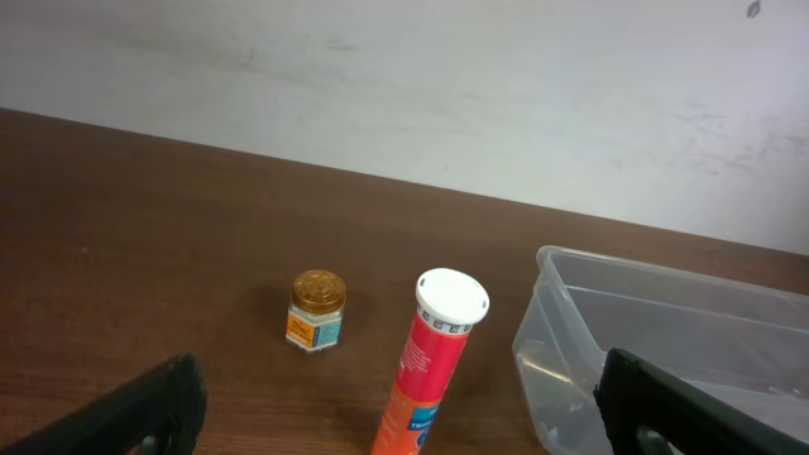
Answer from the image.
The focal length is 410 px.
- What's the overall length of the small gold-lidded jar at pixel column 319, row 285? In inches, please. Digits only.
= 2.5
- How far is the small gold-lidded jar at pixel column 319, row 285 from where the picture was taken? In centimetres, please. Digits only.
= 30.1
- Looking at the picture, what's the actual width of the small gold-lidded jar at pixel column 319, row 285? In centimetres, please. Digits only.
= 3.7
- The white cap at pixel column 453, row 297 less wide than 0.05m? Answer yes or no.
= yes
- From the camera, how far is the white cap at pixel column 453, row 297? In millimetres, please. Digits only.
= 180
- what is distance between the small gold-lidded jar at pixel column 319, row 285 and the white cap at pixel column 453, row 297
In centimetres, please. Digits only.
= 14.8
